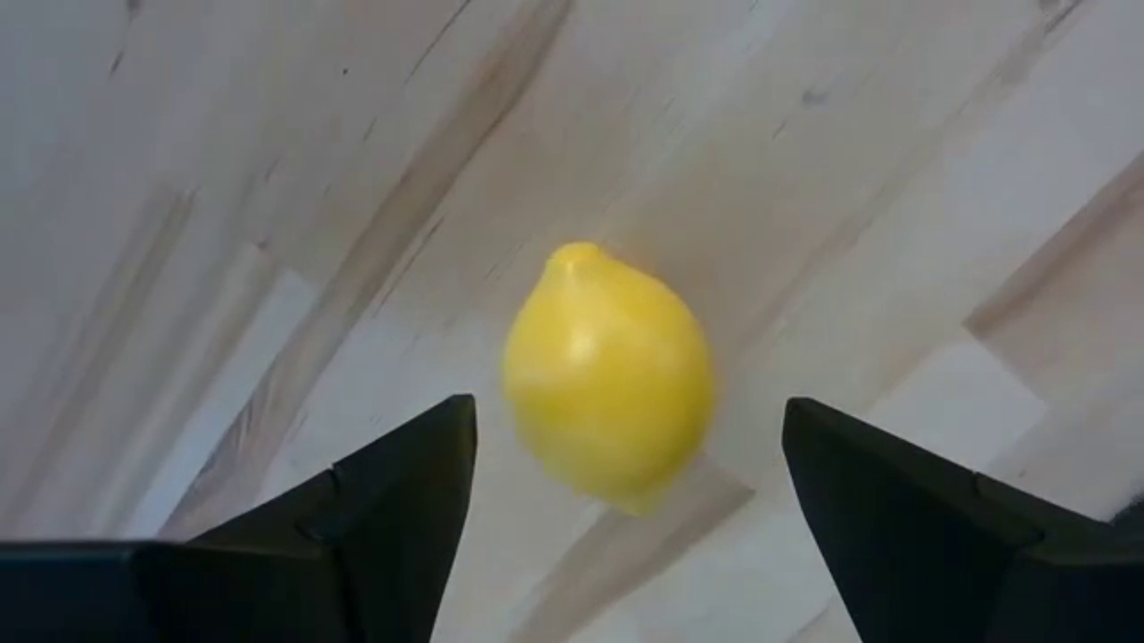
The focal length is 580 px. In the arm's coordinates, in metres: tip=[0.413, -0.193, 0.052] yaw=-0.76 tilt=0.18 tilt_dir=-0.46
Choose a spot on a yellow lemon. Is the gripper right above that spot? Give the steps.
Yellow lemon: at (608, 374)
Where the gripper would land: (629, 427)
Gap right in the picture ≈ -0.005 m
Gap up in the picture ≈ 0.012 m
Picture right, in the arm's axes = (cos(yaw), sin(yaw)) = (cos(-0.76), sin(-0.76)) = (0.725, -0.689)
Picture up, in the arm's axes = (-sin(yaw), cos(yaw)) = (0.689, 0.725)
Move = gap right × picture right + gap up × picture up = -0.005 × (0.725, -0.689) + 0.012 × (0.689, 0.725) = (0.005, 0.012) m
Goal = tip + move = (0.413, -0.193) + (0.005, 0.012) = (0.418, -0.181) m
Distance to move = √(0.005² + 0.012²) = 0.013 m
Lined up (within 0.02 m)? 0.013 < 0.02, so yes
